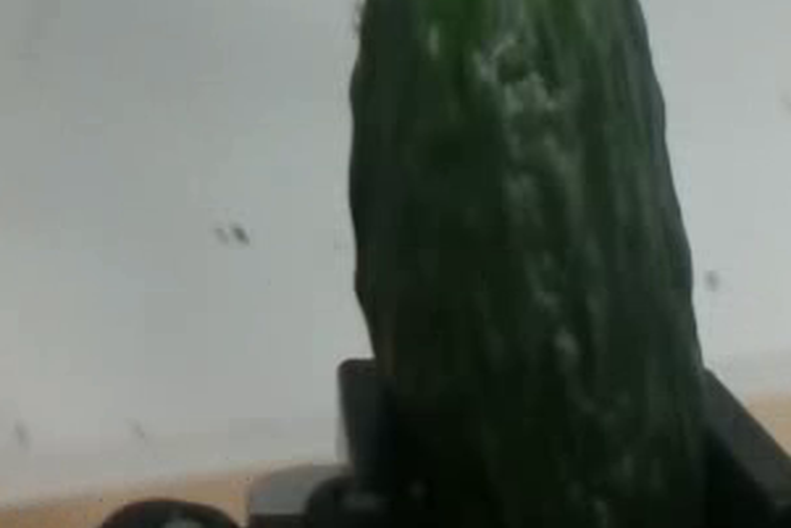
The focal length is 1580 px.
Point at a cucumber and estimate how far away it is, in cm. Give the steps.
Pixel: (524, 256)
Edge pixels: (356, 270), (685, 234)
Apparent span = √((685 - 356)² + (270 - 234)²) = 331 px
Actual span ≈ 3.1 cm
Depth = focal length × actual span / apparent span = 1580 × 3.1 / 331 = 14.8 cm
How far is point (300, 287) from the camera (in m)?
0.404
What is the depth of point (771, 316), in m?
0.391
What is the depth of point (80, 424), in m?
0.399
